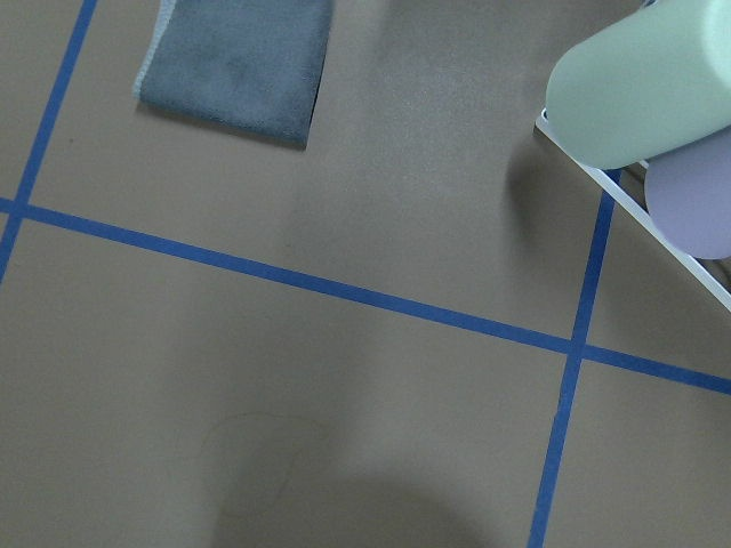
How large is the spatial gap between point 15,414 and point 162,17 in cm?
29.2

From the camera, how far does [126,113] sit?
0.38 m

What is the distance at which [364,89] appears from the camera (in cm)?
37.6

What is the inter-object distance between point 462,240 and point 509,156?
6.9 centimetres

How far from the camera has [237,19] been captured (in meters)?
0.37

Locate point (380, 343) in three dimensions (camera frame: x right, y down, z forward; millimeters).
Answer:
(9, 48, 357)

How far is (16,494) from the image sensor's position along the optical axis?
348 mm

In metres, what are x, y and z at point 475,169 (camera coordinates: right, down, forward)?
(0.076, -0.072, 0.369)

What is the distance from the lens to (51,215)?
14.49 inches

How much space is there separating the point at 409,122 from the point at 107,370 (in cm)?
26.8

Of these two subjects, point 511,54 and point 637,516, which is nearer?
point 637,516

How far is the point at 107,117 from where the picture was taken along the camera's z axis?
37.5cm

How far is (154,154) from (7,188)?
106 mm

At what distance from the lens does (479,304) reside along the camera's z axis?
36.0 centimetres

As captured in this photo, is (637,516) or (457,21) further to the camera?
(457,21)

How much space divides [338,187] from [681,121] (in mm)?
208

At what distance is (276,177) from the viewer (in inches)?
14.56

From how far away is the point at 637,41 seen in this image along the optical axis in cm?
24.1

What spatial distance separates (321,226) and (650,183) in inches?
8.05

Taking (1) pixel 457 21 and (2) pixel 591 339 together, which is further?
(1) pixel 457 21

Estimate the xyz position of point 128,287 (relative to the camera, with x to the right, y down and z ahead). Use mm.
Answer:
(-164, 10, 362)
